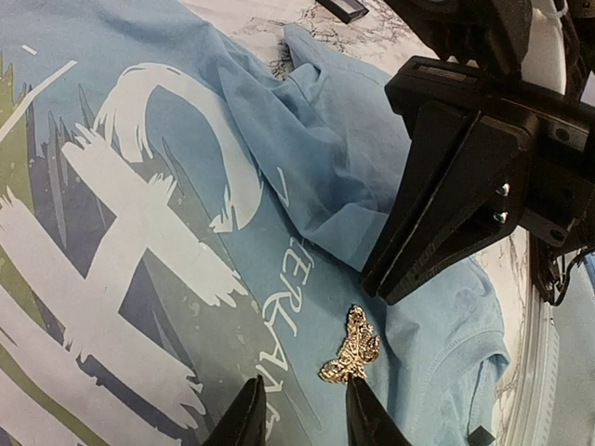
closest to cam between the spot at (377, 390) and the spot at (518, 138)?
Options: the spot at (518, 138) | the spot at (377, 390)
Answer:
the spot at (518, 138)
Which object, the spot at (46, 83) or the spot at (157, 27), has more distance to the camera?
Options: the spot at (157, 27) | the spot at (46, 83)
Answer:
the spot at (157, 27)
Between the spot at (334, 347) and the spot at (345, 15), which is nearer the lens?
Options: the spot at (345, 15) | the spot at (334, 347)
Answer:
the spot at (334, 347)
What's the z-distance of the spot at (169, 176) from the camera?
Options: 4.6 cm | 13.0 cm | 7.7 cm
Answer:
13.0 cm
